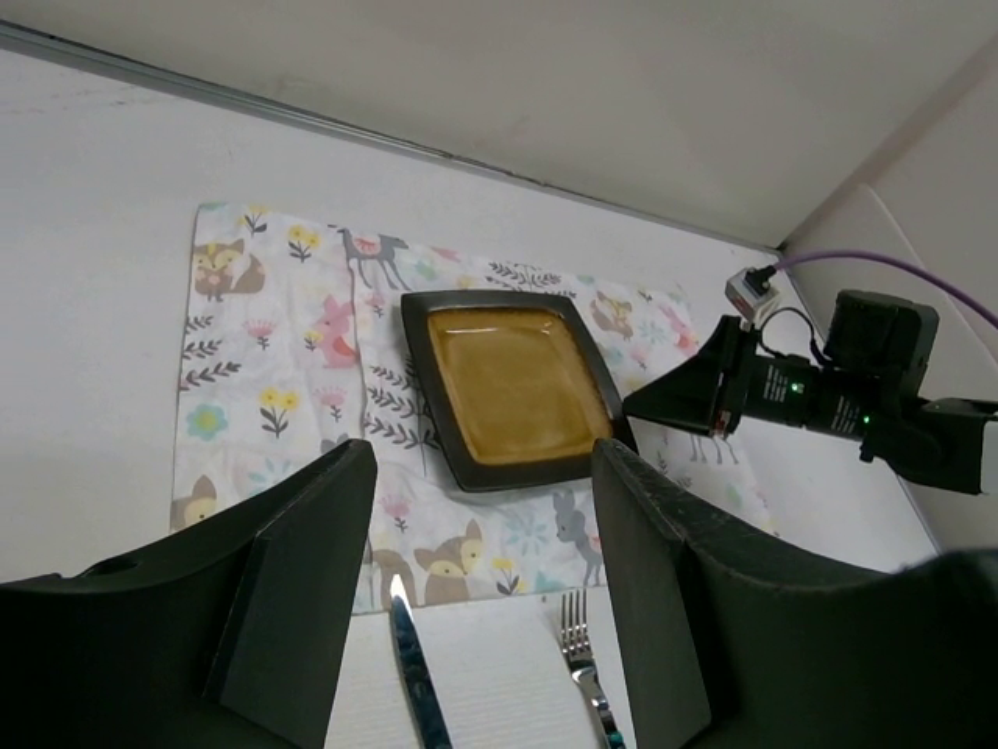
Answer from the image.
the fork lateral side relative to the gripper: right
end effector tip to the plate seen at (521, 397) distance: 40.4 cm
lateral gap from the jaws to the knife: left 4.3 cm
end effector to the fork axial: 4.9 cm
